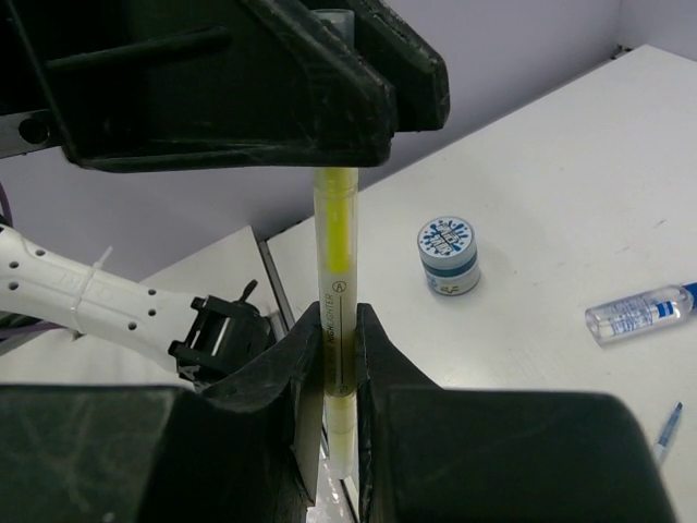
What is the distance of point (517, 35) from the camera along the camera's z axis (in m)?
0.663

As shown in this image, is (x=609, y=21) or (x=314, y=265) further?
(x=609, y=21)

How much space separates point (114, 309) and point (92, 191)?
284 mm

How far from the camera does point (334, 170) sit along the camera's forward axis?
0.091 meters

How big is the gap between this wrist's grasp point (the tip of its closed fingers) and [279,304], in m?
0.443

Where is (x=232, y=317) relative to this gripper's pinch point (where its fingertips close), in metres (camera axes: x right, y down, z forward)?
(-0.111, 0.036, 0.250)

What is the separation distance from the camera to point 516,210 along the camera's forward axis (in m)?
0.555

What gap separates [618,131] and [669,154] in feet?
0.251

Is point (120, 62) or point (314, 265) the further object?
point (314, 265)

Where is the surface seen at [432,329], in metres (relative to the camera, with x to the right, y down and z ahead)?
(0.085, 0.081, 0.485)

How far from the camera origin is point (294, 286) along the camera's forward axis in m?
0.591

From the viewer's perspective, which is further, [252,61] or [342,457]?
[342,457]

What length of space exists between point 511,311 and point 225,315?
0.986 feet

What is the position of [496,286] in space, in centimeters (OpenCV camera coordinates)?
(16.0, 3.2, 49.5)

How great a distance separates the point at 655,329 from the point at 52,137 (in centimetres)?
48.5

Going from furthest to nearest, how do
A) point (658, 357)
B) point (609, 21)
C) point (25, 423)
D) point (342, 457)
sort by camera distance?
point (609, 21), point (658, 357), point (342, 457), point (25, 423)

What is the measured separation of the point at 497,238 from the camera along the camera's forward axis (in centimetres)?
53.7

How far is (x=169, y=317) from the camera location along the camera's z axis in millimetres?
384

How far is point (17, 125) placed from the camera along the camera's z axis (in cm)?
10.1

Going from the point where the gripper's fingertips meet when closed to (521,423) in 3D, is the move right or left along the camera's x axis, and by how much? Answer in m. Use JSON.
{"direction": "right", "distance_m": 0.018}

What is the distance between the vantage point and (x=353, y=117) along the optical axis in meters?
0.070

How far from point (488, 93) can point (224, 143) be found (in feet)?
2.339

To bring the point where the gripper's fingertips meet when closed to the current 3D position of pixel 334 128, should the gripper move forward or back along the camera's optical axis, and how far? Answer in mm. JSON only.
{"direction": "back", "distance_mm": 76}

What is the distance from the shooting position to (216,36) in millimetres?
80

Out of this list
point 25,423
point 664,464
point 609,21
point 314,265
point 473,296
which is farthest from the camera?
point 609,21

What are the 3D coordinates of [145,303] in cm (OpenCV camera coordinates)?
(-19.2, 4.1, 38.3)

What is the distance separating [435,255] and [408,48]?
1.295ft
